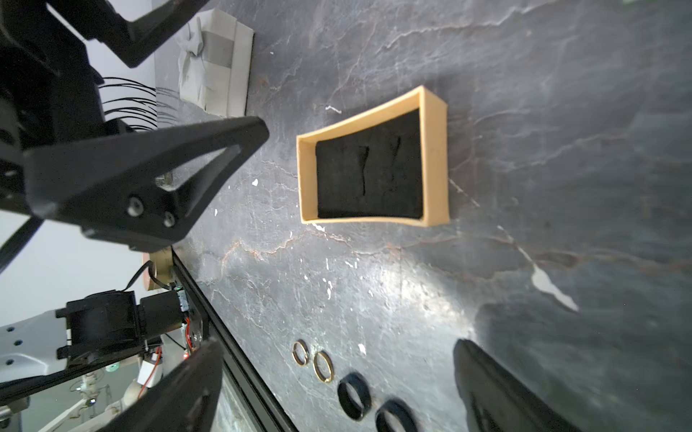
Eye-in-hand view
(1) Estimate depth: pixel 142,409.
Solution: ~6.2 centimeters
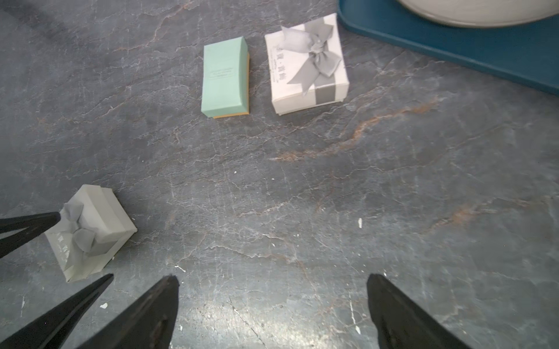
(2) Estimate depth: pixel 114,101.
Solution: ~29.5 centimeters
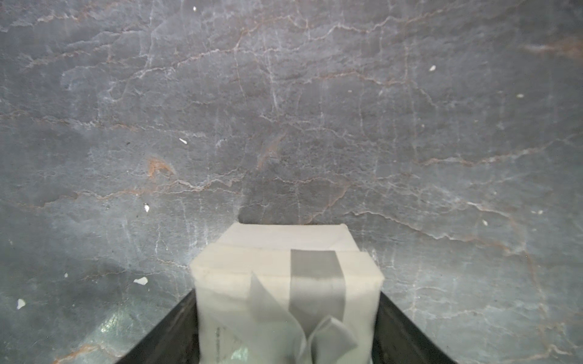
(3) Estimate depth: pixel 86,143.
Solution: ~14.0 centimeters
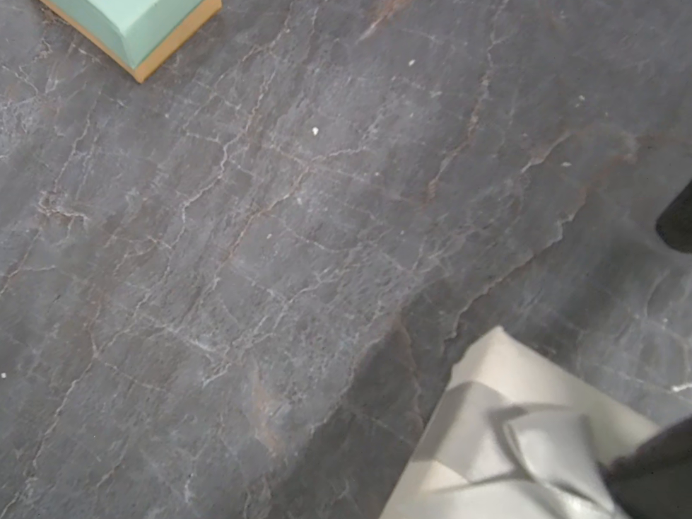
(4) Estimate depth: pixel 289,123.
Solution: ~18.5 centimeters
